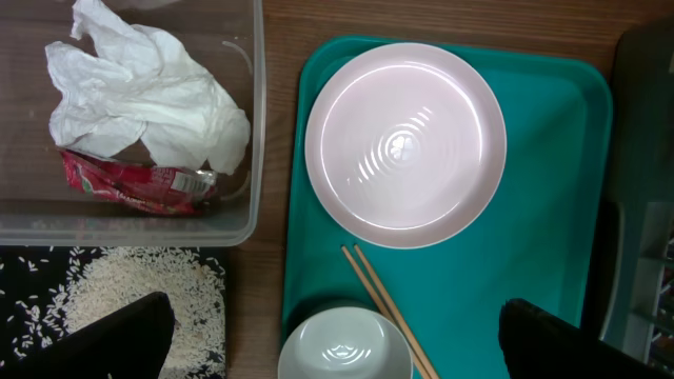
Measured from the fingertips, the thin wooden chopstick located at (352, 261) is 24 centimeters away.
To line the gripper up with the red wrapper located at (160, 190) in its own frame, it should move 16 centimeters left and 6 centimeters down.
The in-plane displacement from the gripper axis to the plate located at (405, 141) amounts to 7 centimeters right and 3 centimeters down.
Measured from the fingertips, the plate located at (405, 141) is 25 centimeters away.
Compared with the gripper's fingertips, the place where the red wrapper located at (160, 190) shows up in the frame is higher.
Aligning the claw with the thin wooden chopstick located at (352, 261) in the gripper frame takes 1 centimeter right and 14 centimeters down.
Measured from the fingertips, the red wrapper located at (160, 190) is 26 centimeters away.
